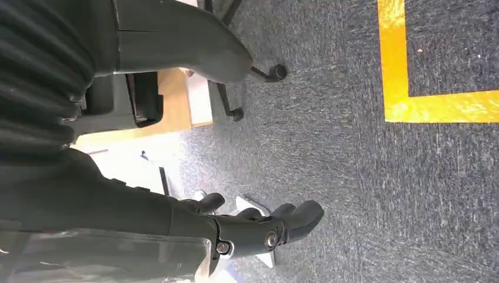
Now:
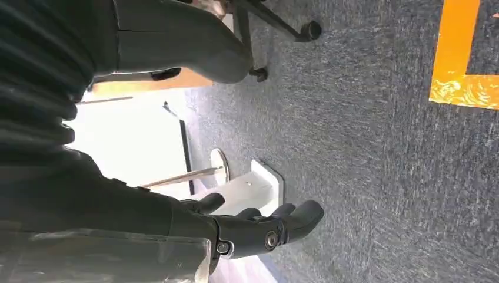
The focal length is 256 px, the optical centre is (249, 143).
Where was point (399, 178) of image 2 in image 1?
[374, 193]
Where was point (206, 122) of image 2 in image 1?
[186, 166]
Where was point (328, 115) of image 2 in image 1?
[303, 145]
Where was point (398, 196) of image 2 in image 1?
[376, 210]
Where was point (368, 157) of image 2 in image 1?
[344, 178]
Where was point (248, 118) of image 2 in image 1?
[228, 156]
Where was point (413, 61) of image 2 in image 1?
[366, 90]
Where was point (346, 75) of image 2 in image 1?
[314, 107]
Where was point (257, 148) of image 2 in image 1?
[240, 184]
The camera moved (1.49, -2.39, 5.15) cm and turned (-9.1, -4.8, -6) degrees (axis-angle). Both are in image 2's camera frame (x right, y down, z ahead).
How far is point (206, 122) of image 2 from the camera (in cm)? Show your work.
In image 1: (186, 166)
Lens distortion: small
Without the rotation = (186, 166) rotated by (9.1, 4.8, 6) degrees = (208, 120)
Disparity in x = 208 - 206 = 2 px, too small to triangulate
Estimated depth ≈ 210.7 cm
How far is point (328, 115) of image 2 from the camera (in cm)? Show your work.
In image 1: (303, 145)
Lens distortion: small
Without the rotation = (303, 145) rotated by (9.1, 4.8, 6) degrees = (328, 111)
Disparity in y = 111 - 115 = -4 px, too small to triangulate
Estimated depth ≈ 89.8 cm
